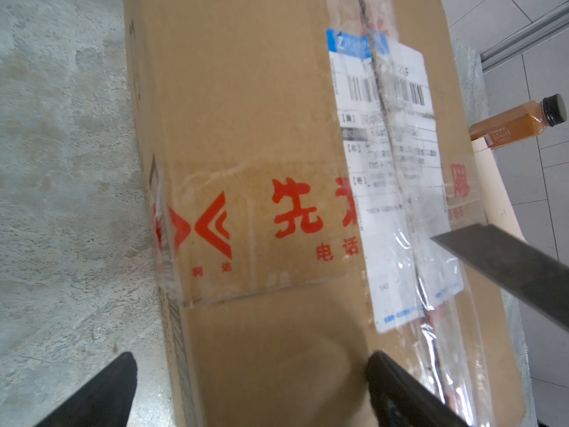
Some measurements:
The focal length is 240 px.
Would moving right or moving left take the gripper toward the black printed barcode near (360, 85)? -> right
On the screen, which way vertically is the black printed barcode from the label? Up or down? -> up
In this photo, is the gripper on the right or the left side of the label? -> left
